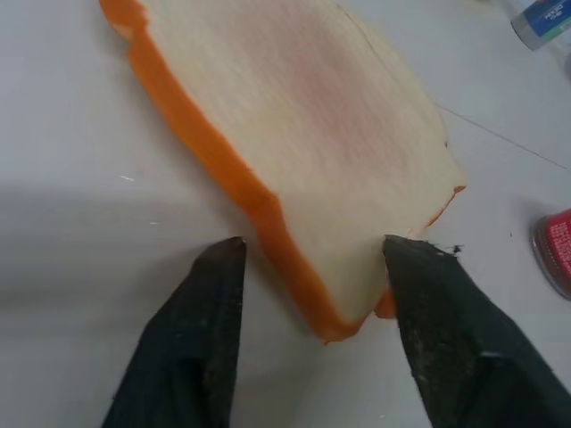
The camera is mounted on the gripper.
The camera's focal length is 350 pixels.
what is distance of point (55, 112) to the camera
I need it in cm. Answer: 9.5 centimeters
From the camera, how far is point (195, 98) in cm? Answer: 9.5 centimeters
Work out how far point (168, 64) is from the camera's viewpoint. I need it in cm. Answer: 9.5 centimeters
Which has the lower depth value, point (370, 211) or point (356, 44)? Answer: Point (370, 211)
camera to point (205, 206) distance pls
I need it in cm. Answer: 10.3 centimeters
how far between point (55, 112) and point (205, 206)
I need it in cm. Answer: 4.8 centimeters
